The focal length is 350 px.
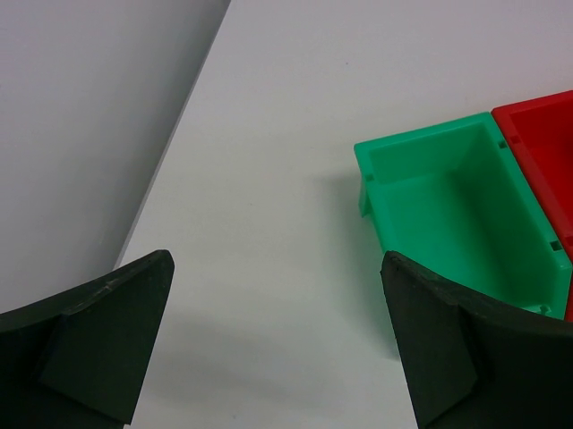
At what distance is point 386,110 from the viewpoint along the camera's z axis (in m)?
0.40

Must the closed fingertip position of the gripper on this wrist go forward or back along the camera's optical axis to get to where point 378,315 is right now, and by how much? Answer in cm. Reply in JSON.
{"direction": "forward", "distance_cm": 16.6}

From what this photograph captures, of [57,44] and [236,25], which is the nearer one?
[57,44]

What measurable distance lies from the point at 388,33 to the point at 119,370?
0.48 metres

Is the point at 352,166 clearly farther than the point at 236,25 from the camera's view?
No

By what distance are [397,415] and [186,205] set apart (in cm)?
28.9

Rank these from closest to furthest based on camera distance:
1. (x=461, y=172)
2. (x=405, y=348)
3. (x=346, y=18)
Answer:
(x=405, y=348) < (x=461, y=172) < (x=346, y=18)

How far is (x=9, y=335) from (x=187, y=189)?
0.34 m

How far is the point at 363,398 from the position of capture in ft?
0.96

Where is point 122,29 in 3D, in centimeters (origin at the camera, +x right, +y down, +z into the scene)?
(-20.4, -23.4, 42.4)

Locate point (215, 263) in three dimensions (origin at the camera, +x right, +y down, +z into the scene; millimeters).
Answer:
(-75, 45, 357)

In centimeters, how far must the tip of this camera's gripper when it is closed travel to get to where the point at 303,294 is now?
19.2

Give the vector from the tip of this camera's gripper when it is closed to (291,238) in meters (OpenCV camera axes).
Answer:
(0.008, 0.003, 0.206)

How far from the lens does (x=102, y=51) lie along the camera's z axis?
1.329ft

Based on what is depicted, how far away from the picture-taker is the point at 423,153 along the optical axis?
0.31 metres

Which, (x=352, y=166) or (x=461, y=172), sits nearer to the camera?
(x=461, y=172)

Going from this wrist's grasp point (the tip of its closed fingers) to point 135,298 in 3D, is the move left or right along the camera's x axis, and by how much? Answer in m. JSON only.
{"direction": "left", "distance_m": 0.045}

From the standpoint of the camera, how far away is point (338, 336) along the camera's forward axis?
314mm

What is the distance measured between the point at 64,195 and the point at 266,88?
0.890 ft

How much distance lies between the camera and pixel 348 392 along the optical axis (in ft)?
0.97

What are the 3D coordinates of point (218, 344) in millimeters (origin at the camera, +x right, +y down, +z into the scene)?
(-65, 117, 325)

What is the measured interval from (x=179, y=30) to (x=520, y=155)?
0.48 m

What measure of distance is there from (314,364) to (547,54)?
1.402 feet

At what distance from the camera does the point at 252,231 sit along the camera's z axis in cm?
36.4

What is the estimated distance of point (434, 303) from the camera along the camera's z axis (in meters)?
0.10

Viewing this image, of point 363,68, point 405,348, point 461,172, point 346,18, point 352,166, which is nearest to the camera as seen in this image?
point 405,348

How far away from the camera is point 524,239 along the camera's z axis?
267 mm
